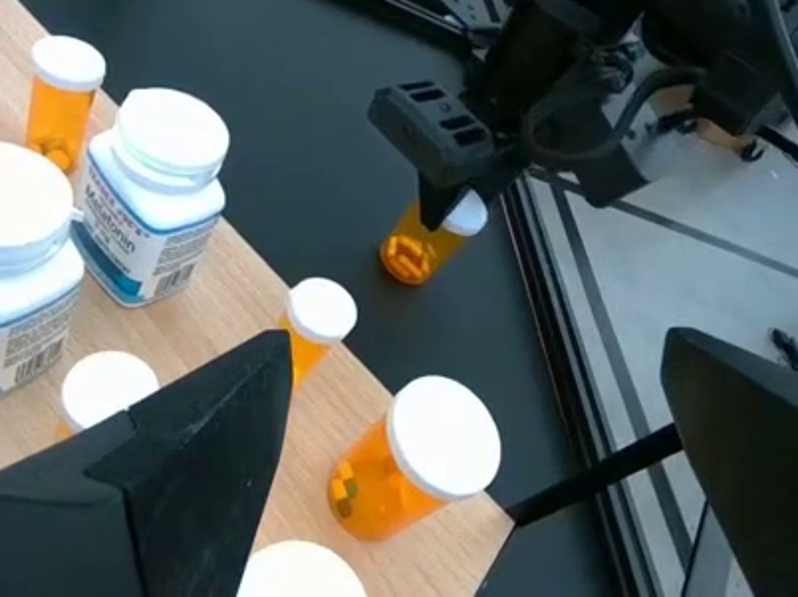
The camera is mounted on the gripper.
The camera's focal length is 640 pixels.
Q1. The wide white cap near column 108, row 381: how do the jaws need to move on all three axes to get there? [mm] Answer in a sentence.
A1. Seen from the gripper's frame, the fingertips reach the wide white cap near column 108, row 381 by moving 100 mm to the left, 48 mm down and 64 mm forward.

Q2. What's the straight-line gap from fingertip to the white bottle near column 153, row 197? [mm] Answer in a sentence.
A2. Distance from the claw tips to the white bottle near column 153, row 197 is estimated at 167 mm.

